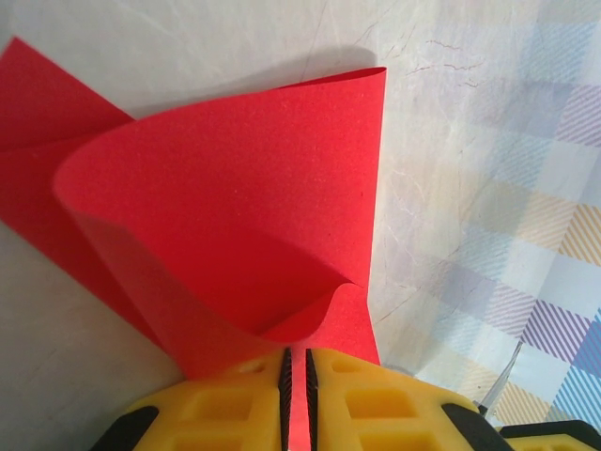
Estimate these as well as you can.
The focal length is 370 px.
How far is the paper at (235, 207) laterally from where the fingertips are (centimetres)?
Left: 1.2 cm.
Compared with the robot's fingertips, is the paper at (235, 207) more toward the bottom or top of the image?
Top.
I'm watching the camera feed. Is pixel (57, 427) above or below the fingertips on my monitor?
Below.
